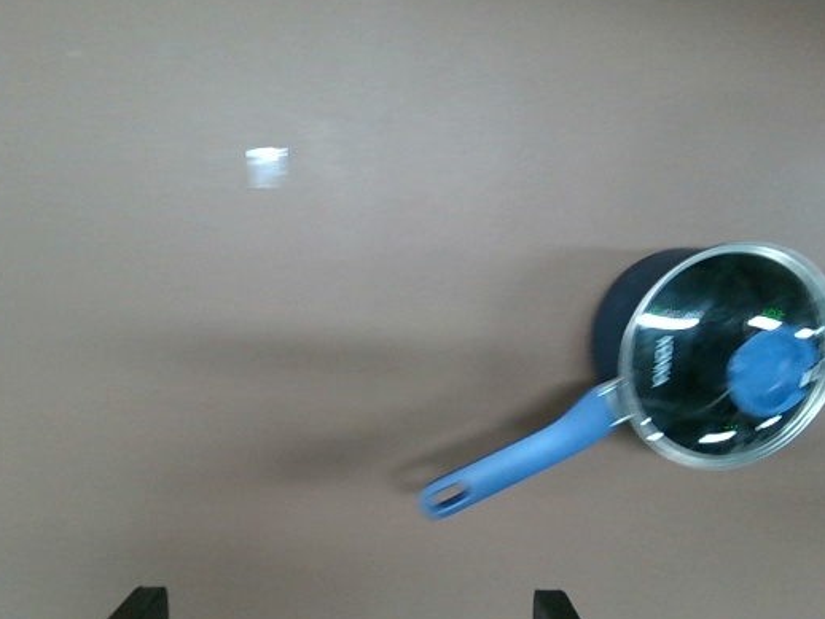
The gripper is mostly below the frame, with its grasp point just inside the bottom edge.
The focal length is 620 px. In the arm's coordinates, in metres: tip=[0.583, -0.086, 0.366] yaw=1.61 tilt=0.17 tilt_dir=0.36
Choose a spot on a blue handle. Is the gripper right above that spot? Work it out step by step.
Blue handle: pixel (590, 417)
Going straight down, the gripper lands at: (356, 335)
Offset right in the image ≈ 0.175 m
Offset up in the image ≈ -0.053 m
Image right, in the arm's axes = (cos(yaw), sin(yaw)) = (cos(1.61), sin(1.61)) = (-0.039, 0.999)
Image up, in the arm's axes = (-sin(yaw), cos(yaw)) = (-0.999, -0.039)
Move = offset right × image right + offset up × image up = 0.175 × (-0.039, 0.999) + (-0.053) × (-0.999, -0.039) = (0.046, 0.177) m
New position = tip + move = (0.583, -0.086) + (0.046, 0.177) = (0.629, 0.091) m
Length of the move = √(0.046² + 0.177²) = 0.183 m
Lined up (within 0.02 m)? 0.183 ≥ 0.02, so no
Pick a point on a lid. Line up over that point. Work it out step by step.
Lid: pixel (731, 344)
Going straight down, the gripper lands at: (356, 335)
Offset right in the image ≈ 0.276 m
Offset up in the image ≈ 0.002 m
Image right, in the arm's axes = (cos(yaw), sin(yaw)) = (cos(1.61), sin(1.61)) = (-0.039, 0.999)
Image up, in the arm's axes = (-sin(yaw), cos(yaw)) = (-0.999, -0.039)
Move = offset right × image right + offset up × image up = 0.276 × (-0.039, 0.999) + 0.002 × (-0.999, -0.039) = (-0.013, 0.276) m
New position = tip + move = (0.583, -0.086) + (-0.013, 0.276) = (0.570, 0.190) m
Length of the move = √((-0.013)² + 0.276²) = 0.276 m
Already lined up (within 0.02 m)? 0.276 ≥ 0.02, so no
